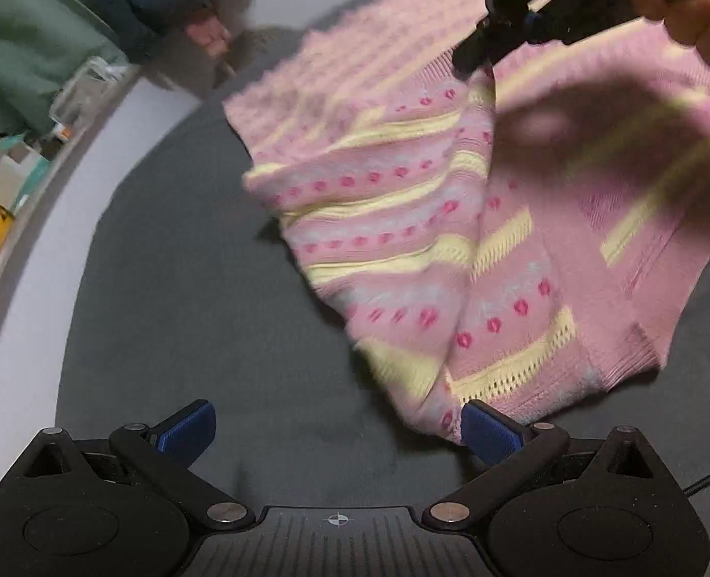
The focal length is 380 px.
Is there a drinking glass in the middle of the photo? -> No, there isn't.
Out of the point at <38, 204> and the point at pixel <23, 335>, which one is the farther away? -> point at <38, 204>
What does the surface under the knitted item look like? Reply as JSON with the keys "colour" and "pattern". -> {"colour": "dark grey", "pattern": "plain"}
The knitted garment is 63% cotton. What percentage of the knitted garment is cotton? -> 63%
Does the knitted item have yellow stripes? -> Yes, it does.
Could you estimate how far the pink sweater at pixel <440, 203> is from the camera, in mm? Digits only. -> 179
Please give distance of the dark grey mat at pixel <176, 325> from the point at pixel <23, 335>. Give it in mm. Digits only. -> 339
